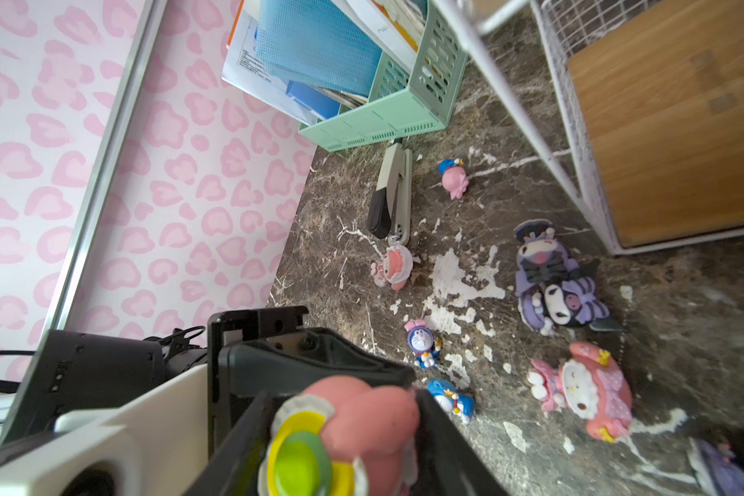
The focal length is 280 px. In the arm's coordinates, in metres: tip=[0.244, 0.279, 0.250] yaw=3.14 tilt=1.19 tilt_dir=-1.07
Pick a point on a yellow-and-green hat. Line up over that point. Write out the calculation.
Yellow-and-green hat: at (302, 465)
Where the gripper would land: (343, 406)
Gap right in the picture: about 0.012 m (measured in the arm's xy plane; from this camera angle, the point appears left of the landing spot)
Gap up in the picture: about -0.012 m
Picture right, in the arm's axes = (cos(yaw), sin(yaw)) = (cos(3.14), sin(3.14)) = (-1.000, 0.002)
Picture up, in the arm's axes = (-sin(yaw), cos(yaw)) = (-0.002, -1.000)
Move = gap right * picture right + gap up * picture up = 0.012 * (-1.000, 0.002) + (-0.012) * (-0.002, -1.000) = (-0.012, 0.012) m
Target = tip + move = (0.244, 0.279) + (-0.012, 0.012) = (0.232, 0.291) m
Distance to move = sqrt((-0.012)^2 + 0.012^2) = 0.017 m
Lined up already (within 0.02 m)? 0.017 < 0.02, so yes
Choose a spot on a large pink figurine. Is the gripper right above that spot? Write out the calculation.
Large pink figurine: at (581, 390)
Where the gripper would land: (343, 406)
Gap right in the picture: about 0.022 m
Gap up in the picture: about 0.010 m
Picture right, in the arm's axes = (cos(yaw), sin(yaw)) = (cos(3.14), sin(3.14)) = (-1.000, 0.002)
Picture up, in the arm's axes = (-sin(yaw), cos(yaw)) = (-0.002, -1.000)
Move = gap right * picture right + gap up * picture up = 0.022 * (-1.000, 0.002) + 0.010 * (-0.002, -1.000) = (-0.022, -0.010) m
Target = tip + move = (0.244, 0.279) + (-0.022, -0.010) = (0.222, 0.269) m
Distance to move = sqrt((-0.022)^2 + (-0.010)^2) = 0.024 m
Lined up (within 0.02 m)? 0.024 >= 0.02, so no
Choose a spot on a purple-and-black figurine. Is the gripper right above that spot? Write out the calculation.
Purple-and-black figurine: at (537, 256)
Where the gripper would land: (343, 406)
Gap right in the picture: about 0.022 m
Gap up in the picture: about 0.110 m
Picture right, in the arm's axes = (cos(yaw), sin(yaw)) = (cos(3.14), sin(3.14)) = (-1.000, 0.002)
Picture up, in the arm's axes = (-sin(yaw), cos(yaw)) = (-0.002, -1.000)
Move = gap right * picture right + gap up * picture up = 0.022 * (-1.000, 0.002) + 0.110 * (-0.002, -1.000) = (-0.022, -0.110) m
Target = tip + move = (0.244, 0.279) + (-0.022, -0.110) = (0.222, 0.169) m
Distance to move = sqrt((-0.022)^2 + (-0.110)^2) = 0.112 m
Lined up (within 0.02 m)? 0.112 >= 0.02, so no
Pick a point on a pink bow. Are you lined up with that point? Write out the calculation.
Pink bow: at (415, 326)
Where the gripper would land: (343, 406)
Gap right in the picture: about -0.123 m (measured in the arm's xy plane; from this camera angle, the point appears right of the landing spot)
Gap up in the picture: about 0.081 m
Picture right, in the arm's axes = (cos(yaw), sin(yaw)) = (cos(3.14), sin(3.14)) = (-1.000, 0.002)
Picture up, in the arm's axes = (-sin(yaw), cos(yaw)) = (-0.002, -1.000)
Move = gap right * picture right + gap up * picture up = -0.123 * (-1.000, 0.002) + 0.081 * (-0.002, -1.000) = (0.123, -0.081) m
Target = tip + move = (0.244, 0.279) + (0.123, -0.081) = (0.367, 0.198) m
Distance to move = sqrt(0.123^2 + (-0.081)^2) = 0.147 m
Lined up (within 0.02 m)? 0.147 >= 0.02, so no
